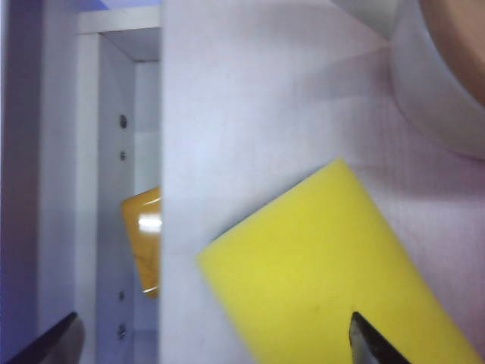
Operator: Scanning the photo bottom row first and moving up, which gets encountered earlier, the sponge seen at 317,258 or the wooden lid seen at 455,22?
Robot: the sponge
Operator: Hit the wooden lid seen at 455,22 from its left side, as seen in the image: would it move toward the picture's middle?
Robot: no
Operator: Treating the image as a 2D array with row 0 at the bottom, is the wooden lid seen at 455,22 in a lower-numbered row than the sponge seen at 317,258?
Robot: no
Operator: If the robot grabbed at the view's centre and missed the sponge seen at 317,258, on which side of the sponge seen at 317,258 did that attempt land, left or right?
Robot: left
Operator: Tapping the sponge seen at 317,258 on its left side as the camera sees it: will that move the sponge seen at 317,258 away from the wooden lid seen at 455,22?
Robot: no
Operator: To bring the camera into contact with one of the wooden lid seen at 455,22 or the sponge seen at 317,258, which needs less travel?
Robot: the wooden lid
